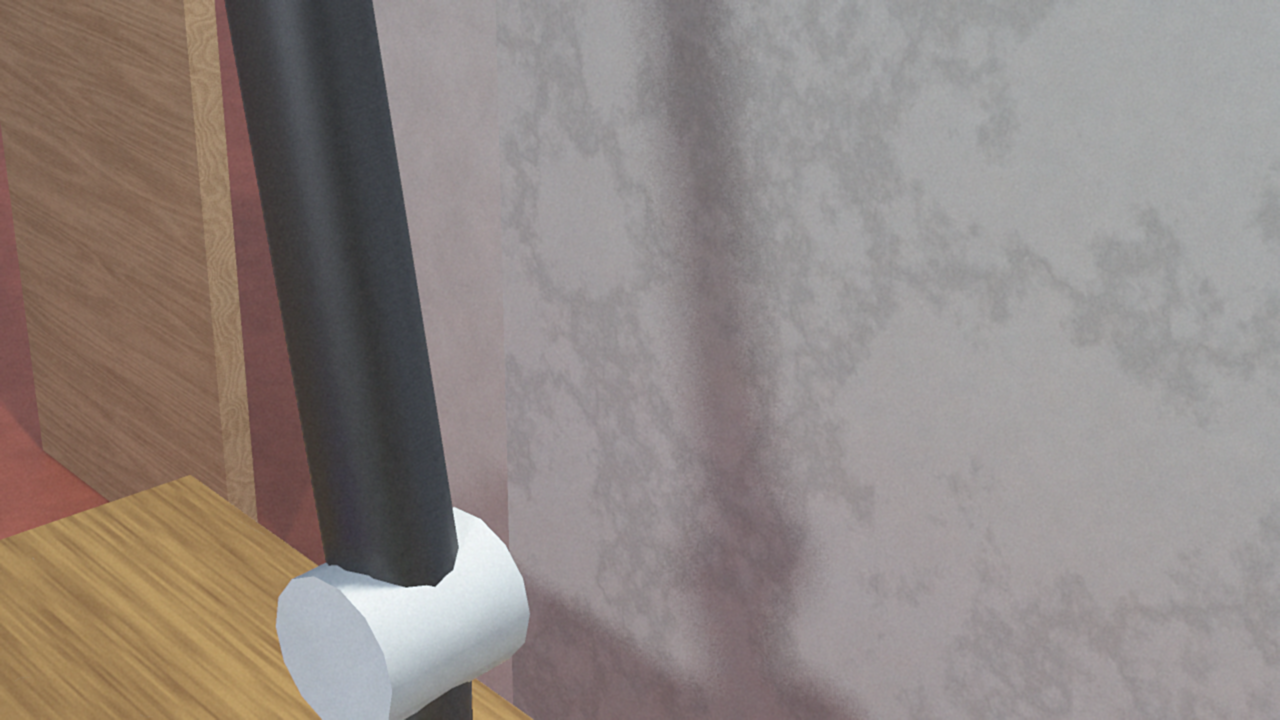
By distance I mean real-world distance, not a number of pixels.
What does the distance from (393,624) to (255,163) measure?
0.14m

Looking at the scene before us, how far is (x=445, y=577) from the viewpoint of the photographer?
2.081 ft

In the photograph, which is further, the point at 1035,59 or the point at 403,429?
the point at 1035,59

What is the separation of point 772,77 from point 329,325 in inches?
17.71

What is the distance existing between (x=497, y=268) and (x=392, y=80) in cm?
20.5

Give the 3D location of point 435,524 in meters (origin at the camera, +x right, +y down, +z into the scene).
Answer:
(-0.062, 0.050, 0.628)

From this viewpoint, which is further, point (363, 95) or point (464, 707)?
point (464, 707)

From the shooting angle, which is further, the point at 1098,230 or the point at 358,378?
the point at 1098,230

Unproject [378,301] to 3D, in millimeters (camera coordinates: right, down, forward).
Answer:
(-76, -17, 600)

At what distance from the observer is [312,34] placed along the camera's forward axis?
57.3 centimetres

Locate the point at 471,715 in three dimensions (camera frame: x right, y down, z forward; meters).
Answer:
(-0.054, 0.114, 0.666)

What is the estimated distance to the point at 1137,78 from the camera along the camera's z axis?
32.98 inches

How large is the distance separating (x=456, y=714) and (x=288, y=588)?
67 millimetres

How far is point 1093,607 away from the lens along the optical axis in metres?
0.94

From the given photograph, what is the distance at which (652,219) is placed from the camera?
1104 mm

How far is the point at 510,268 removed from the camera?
3.999ft

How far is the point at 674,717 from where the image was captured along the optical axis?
1.22 metres

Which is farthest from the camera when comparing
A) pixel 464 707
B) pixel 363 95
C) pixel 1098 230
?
pixel 1098 230

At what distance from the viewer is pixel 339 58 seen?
578 mm

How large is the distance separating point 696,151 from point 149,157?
52.62 inches

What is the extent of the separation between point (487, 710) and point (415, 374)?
0.33 meters

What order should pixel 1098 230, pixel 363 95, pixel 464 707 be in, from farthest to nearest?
pixel 1098 230 → pixel 464 707 → pixel 363 95

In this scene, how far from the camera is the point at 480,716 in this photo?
2.980 ft
